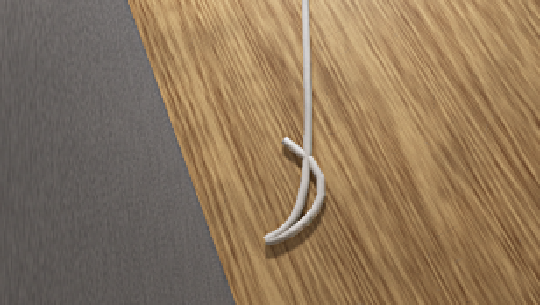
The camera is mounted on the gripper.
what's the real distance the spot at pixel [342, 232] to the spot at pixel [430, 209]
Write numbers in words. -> Six centimetres
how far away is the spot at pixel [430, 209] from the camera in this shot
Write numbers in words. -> Thirty-two centimetres
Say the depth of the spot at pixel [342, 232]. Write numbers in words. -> Thirty-three centimetres
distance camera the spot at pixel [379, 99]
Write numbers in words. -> Thirty-five centimetres
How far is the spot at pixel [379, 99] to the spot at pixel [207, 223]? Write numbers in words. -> Fourteen centimetres
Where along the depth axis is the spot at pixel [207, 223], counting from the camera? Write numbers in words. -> Thirty-five centimetres
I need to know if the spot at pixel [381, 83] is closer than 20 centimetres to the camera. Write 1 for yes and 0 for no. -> 0
